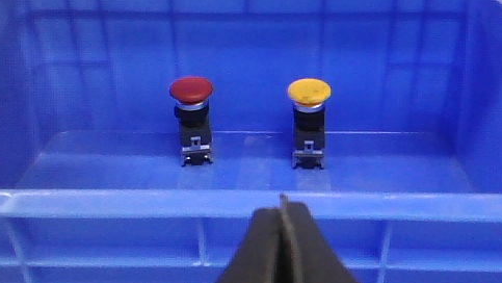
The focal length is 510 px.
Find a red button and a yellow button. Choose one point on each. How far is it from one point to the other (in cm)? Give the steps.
Red button: pixel (189, 89), depth ≈ 45.4 cm
Yellow button: pixel (310, 92), depth ≈ 45.0 cm
Offset across the image ≈ 10.7 cm
Depth offset = 45.4 - 45.0 = 0.4 cm
Total distance = √(offset across the image² + depth offset²) = √(10.7² + 0.4²) = 10.7 cm
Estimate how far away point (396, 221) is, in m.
0.185
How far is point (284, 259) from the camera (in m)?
0.091
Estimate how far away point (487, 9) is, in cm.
42.5
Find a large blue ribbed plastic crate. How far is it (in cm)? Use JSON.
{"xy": [77, 79], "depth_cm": 50.3}
